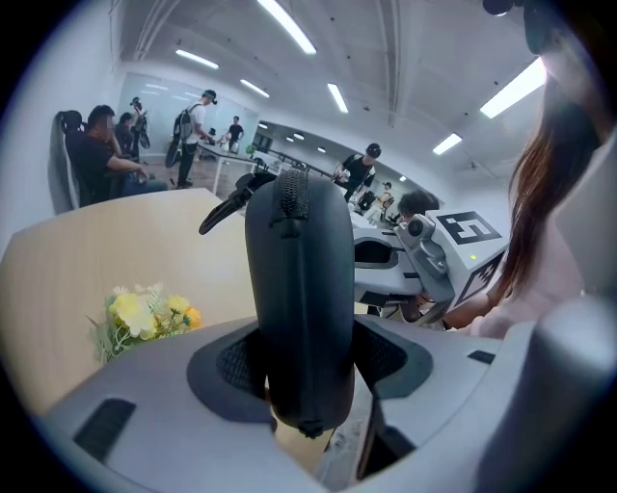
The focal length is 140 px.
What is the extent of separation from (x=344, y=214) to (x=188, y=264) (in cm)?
41.9

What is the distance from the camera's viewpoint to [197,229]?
432 mm

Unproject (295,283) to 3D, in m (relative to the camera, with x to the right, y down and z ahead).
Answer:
(-0.007, 0.019, 0.070)

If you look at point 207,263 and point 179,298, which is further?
point 207,263

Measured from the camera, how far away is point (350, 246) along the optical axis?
0.08 m

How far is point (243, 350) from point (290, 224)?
78 millimetres

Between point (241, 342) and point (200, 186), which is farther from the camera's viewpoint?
point (200, 186)

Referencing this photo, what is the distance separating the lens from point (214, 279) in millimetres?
325

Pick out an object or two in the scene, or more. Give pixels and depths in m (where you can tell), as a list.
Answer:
- black strap (228,209)
- closed zipper (292,196): 0.072 m

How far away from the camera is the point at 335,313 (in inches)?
2.96

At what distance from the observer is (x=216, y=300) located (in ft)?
0.93

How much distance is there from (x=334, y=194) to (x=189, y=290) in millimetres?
368

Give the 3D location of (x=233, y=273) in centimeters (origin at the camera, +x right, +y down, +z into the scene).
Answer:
(-20.5, 7.9, 36.7)

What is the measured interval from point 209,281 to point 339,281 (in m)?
0.36

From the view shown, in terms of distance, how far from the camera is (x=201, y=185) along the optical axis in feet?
7.49

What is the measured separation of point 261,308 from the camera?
0.08 m

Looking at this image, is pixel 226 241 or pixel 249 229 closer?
pixel 249 229

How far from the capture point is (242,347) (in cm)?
7.0
